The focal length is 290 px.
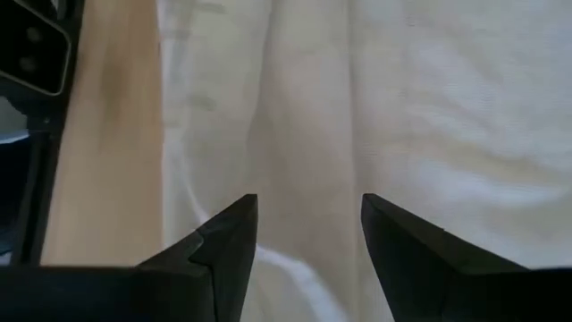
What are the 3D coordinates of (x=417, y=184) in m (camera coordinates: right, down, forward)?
(0.076, 0.013, 0.164)

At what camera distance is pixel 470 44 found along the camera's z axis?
175mm

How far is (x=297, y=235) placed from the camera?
0.163m

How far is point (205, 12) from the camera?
0.617ft

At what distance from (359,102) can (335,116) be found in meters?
0.017

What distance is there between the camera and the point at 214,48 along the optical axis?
184 millimetres

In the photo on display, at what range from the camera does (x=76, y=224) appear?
0.171 meters

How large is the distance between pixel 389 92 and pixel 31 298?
177 mm

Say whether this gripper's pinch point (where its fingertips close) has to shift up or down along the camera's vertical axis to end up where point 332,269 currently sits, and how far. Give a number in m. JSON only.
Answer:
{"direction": "down", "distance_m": 0.041}

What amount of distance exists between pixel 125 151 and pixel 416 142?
174 mm

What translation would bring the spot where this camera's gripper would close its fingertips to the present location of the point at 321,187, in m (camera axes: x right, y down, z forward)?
(0.011, -0.003, 0.058)

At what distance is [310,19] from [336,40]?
0.073ft

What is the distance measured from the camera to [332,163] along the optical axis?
168mm

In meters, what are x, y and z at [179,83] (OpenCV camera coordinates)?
(-0.066, -0.049, 0.182)

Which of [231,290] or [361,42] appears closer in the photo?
[231,290]

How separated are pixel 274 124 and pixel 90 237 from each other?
128 millimetres

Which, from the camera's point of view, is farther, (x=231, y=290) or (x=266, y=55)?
(x=266, y=55)

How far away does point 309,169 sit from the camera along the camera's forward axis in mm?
169

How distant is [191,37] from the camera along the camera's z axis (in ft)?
0.610

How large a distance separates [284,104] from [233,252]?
120mm

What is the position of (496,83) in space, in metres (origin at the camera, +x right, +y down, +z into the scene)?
(0.127, -0.046, 0.171)

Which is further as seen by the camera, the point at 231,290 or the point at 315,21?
the point at 315,21

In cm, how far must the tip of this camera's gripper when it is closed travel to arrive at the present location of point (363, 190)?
6.6

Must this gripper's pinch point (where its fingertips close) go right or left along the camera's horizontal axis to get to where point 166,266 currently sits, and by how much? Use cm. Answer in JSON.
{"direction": "left", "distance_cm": 3.3}

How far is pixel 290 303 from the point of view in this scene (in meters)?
0.158
